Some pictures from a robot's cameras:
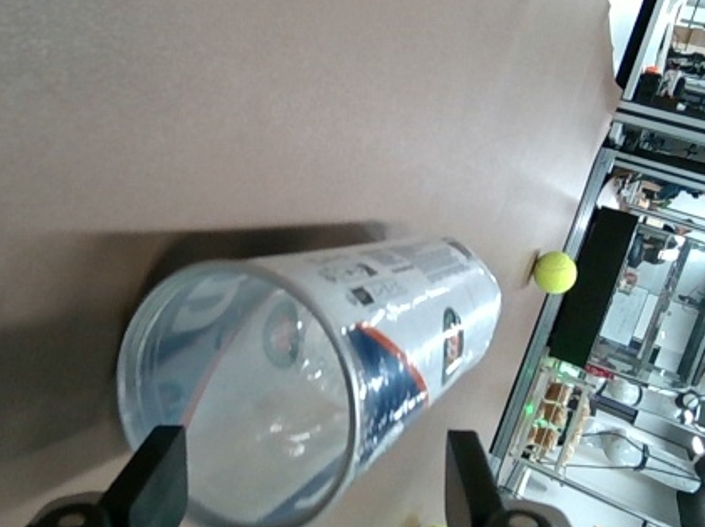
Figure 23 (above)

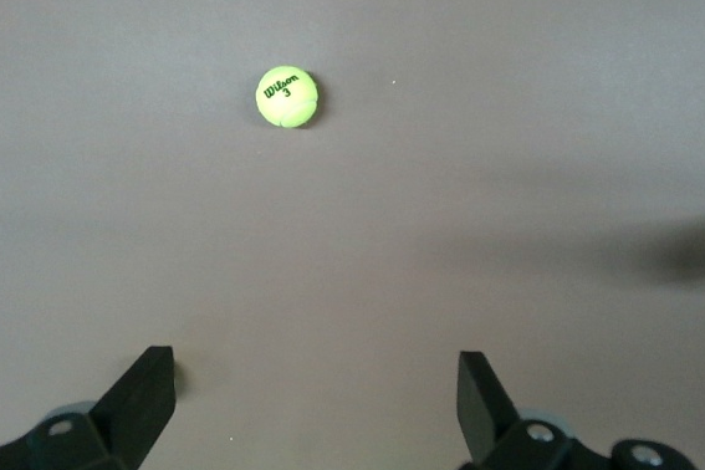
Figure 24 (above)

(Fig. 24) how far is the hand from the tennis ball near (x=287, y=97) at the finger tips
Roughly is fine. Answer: around 0.40 metres
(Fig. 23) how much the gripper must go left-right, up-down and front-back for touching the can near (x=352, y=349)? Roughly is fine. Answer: 0.01 metres to the right / 0.03 metres up / 0.01 metres forward
